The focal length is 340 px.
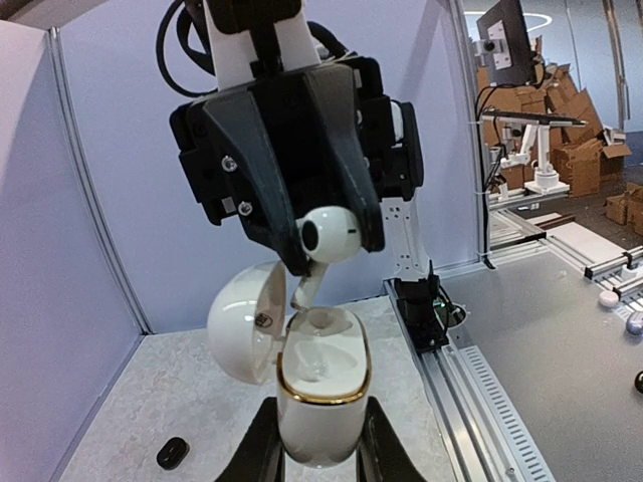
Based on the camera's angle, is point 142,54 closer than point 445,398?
No

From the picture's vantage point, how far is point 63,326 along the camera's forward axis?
2.030 feet

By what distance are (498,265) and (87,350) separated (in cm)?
109.1

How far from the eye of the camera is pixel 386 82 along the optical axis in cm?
73.7

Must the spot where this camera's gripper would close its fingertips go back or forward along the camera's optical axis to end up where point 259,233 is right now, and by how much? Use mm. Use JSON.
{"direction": "forward", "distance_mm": 40}

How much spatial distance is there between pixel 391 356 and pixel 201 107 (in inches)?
24.07

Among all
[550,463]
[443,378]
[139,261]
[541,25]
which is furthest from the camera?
[541,25]

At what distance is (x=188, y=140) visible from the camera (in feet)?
0.467

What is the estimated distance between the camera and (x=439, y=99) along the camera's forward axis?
2.456 ft

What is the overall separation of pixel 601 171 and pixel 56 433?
4.860 meters

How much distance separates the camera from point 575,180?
2.947 m

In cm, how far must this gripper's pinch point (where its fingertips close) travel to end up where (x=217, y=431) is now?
55.7

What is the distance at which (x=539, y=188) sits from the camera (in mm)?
1201

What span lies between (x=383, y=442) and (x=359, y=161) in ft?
0.245

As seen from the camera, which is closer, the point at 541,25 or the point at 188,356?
the point at 188,356

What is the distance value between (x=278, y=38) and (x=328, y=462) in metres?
0.151

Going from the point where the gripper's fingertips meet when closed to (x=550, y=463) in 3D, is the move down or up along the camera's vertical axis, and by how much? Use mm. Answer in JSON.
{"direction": "down", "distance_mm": 260}

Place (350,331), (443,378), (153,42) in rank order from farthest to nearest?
(153,42) > (443,378) > (350,331)

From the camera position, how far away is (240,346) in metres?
0.074

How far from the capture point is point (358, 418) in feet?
0.226

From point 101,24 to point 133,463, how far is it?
3.328 ft

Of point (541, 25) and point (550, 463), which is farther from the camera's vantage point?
point (541, 25)

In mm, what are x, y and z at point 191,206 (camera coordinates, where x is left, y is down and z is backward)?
(325, -76, -832)

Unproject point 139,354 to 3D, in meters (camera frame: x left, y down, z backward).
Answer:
(0.484, 0.321, -0.799)

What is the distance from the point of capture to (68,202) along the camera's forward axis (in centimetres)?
72.4

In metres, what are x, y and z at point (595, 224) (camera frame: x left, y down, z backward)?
(-2.476, -0.104, -2.372)

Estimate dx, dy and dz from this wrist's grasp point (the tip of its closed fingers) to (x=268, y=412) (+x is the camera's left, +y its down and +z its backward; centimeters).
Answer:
(1.4, -0.6, 1.0)
